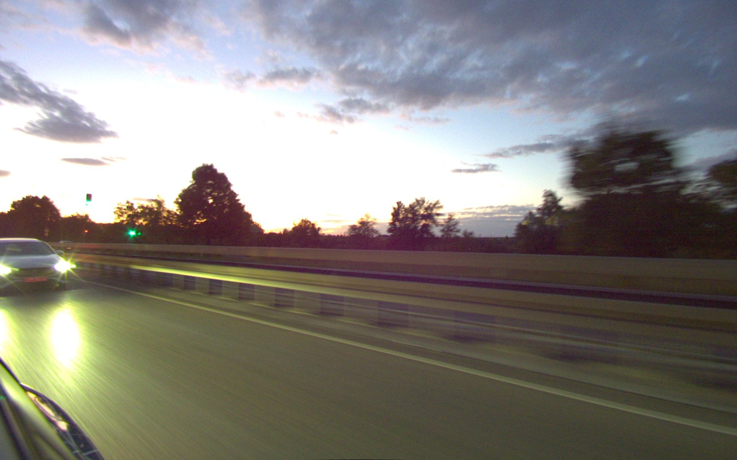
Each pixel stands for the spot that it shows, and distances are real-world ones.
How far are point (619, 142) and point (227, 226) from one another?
42688mm

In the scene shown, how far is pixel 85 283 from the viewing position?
12320 mm

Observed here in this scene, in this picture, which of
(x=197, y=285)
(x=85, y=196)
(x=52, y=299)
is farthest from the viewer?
(x=85, y=196)

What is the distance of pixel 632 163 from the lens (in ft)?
48.8

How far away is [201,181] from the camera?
165 ft

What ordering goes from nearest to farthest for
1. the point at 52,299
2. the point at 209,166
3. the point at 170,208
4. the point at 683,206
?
the point at 52,299, the point at 683,206, the point at 170,208, the point at 209,166

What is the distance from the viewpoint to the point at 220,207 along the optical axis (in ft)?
164

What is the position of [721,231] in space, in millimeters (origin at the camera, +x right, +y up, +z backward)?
(14016, -117, -14982)

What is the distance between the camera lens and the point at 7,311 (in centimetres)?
770

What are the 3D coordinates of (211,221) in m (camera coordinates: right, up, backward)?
(-18.66, 0.89, -47.32)

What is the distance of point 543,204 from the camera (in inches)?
3115

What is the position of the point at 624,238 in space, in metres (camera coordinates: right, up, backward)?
(11.38, -0.42, -16.65)

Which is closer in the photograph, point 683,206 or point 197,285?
point 197,285

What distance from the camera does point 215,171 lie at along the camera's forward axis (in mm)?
51241

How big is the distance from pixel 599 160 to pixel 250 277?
15.0 meters

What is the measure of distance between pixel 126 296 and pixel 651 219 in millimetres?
18675

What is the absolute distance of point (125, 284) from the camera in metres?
12.1

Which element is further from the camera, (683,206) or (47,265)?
(683,206)

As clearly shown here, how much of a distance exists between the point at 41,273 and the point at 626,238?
70.5 ft

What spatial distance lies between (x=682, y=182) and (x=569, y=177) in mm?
4482

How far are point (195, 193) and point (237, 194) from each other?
16.6 ft

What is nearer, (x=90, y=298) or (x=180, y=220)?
(x=90, y=298)

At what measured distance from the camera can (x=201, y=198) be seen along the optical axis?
49.2m
